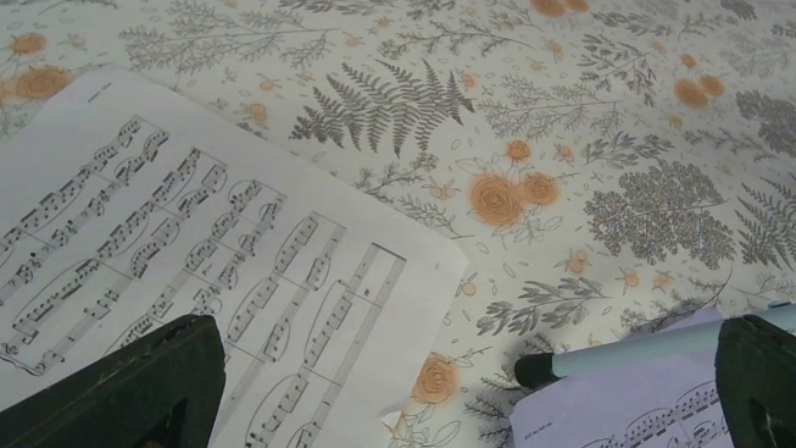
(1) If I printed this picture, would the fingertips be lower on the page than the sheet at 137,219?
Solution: Yes.
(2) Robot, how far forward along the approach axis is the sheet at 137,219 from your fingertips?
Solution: Around 0.205 m.
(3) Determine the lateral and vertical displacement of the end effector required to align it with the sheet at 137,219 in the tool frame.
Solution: Left by 0.207 m; down by 0.104 m.
